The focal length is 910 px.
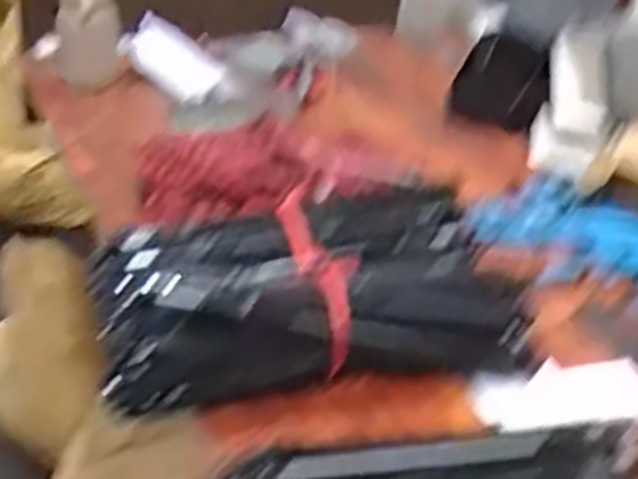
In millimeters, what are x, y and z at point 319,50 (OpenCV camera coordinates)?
(1, -314, 1516)

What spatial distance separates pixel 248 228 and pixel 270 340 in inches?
6.01

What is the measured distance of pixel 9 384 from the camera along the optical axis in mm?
1666

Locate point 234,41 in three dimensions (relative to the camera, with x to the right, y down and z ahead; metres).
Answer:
(-0.138, -0.323, 1.491)

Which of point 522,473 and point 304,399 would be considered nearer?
point 522,473

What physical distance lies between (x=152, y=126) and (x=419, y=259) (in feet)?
2.188

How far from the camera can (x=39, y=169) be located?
8.073ft

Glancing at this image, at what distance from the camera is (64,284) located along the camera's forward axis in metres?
1.420

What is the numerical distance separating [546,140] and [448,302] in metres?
0.510

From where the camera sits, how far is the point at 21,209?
2593mm

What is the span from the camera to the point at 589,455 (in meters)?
0.698

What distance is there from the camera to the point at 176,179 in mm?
963

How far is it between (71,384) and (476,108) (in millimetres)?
837

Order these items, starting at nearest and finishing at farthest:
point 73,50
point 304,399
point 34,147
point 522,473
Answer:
point 522,473 → point 304,399 → point 73,50 → point 34,147

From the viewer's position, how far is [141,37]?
1469 millimetres

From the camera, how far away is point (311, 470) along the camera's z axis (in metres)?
0.617

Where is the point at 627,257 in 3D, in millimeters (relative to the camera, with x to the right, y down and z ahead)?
(325, 19, 950)

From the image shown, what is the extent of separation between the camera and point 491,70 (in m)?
1.290

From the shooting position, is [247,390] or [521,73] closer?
[247,390]

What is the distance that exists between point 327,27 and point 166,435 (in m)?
0.756

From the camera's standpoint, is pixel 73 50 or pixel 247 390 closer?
pixel 247 390

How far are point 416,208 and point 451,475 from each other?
304mm

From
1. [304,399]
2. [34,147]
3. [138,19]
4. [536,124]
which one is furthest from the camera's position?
[34,147]
